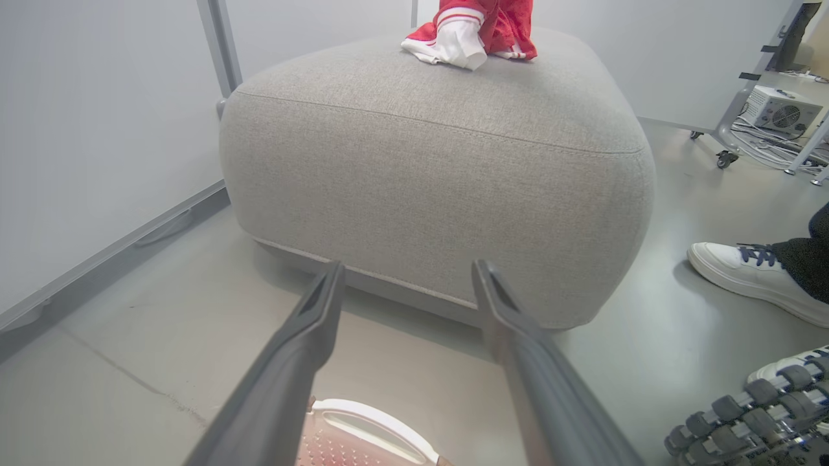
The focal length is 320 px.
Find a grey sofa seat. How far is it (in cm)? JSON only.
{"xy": [412, 167], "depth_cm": 31.4}
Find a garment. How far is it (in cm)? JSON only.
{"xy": [479, 28], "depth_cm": 36.6}
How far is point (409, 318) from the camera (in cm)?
49.9
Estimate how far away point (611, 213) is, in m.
0.281
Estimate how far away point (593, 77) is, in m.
0.397
